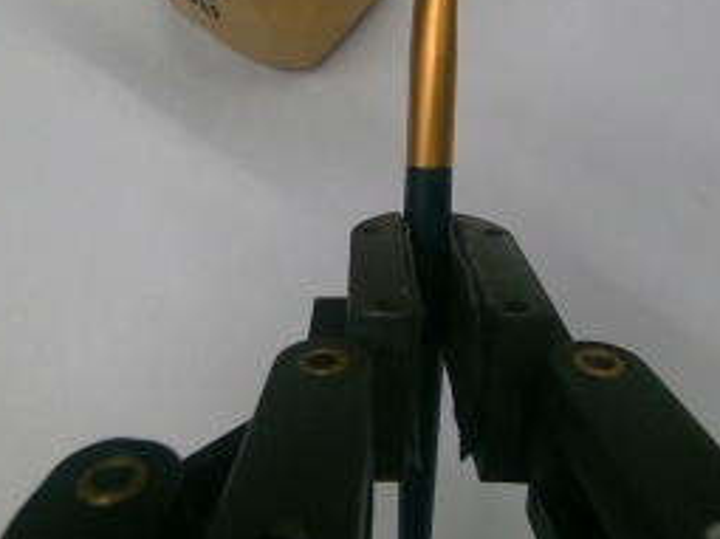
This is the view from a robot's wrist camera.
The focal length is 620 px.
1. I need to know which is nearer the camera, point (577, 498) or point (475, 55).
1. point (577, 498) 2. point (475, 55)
1. point (577, 498)
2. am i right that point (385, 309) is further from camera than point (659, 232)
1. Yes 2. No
2. No
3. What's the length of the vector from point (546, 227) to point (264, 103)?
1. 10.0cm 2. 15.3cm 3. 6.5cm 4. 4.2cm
1. 10.0cm
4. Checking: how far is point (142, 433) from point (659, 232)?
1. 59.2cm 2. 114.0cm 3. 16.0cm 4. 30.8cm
3. 16.0cm
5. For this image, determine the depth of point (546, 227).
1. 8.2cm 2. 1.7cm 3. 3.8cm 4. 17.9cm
4. 17.9cm
